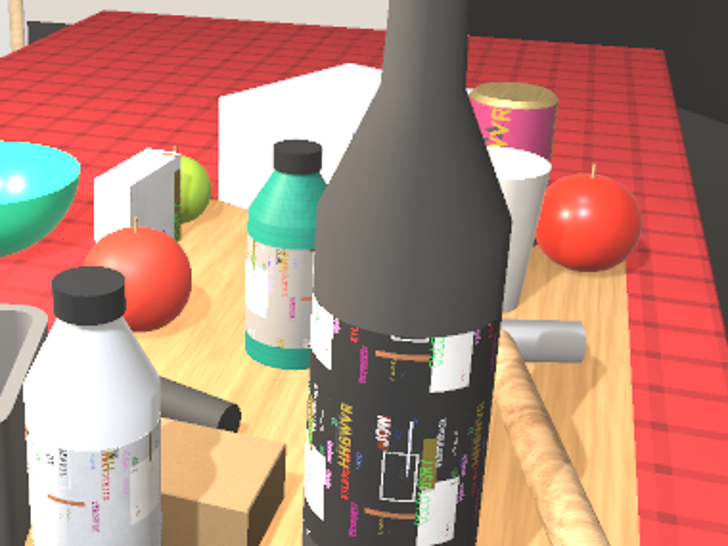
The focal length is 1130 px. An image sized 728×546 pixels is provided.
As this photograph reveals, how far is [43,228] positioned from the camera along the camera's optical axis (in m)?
0.822

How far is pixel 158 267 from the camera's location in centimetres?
70.9

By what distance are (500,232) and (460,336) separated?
0.042 m

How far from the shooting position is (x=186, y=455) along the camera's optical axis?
21.92 inches

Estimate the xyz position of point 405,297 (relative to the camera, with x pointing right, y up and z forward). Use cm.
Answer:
(1.5, -0.9, 42.7)

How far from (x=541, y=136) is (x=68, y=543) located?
525mm

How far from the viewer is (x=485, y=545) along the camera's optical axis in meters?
0.569

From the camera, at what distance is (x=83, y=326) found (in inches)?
17.45

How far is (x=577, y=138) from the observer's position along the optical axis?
120.2cm

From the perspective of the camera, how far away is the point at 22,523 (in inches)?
20.71

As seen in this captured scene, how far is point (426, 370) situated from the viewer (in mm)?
440

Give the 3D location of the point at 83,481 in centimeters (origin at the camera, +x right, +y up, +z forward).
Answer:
(-11.4, -8.5, 45.4)

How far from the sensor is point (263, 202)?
0.683 metres

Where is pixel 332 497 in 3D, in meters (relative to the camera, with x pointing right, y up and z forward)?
(-0.014, -0.092, 0.475)
